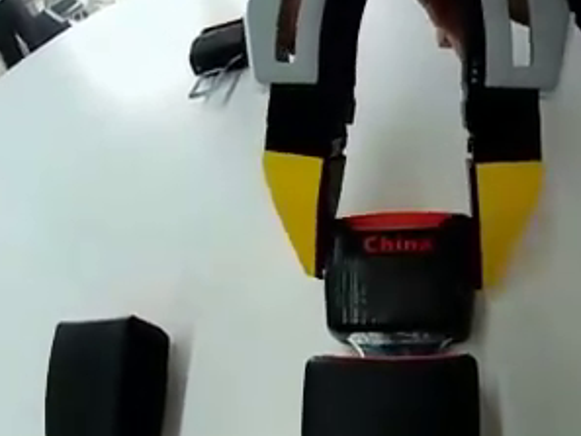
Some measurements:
the surface at 218,131 or the surface at 212,343 nearer to camera
=> The surface at 212,343.
What is the depth value of the surface at 574,114? Round it.
=> ~0.18 metres.
Estimate the distance from the camera to the surface at 398,362. Round it.
=> ~0.10 metres.
What's the distance to the surface at 276,278 from the camera position? Round it.
=> ~0.17 metres.
How far away from the viewer does the surface at 550,186 sit? Round it.
=> ~0.15 metres.
The surface at 212,343 and the surface at 386,370: distance? Round it.
=> ~0.08 metres.
Could you tell me how far apart the surface at 550,186 and the surface at 218,131 really are? Round it.
=> ~0.18 metres.
